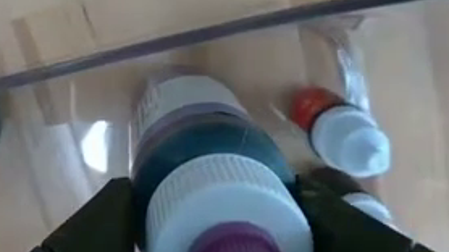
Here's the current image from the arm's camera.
Question: width of the white cap at (348, 139)? Round it. Tell me briefly.
Answer: Maybe 2 cm.

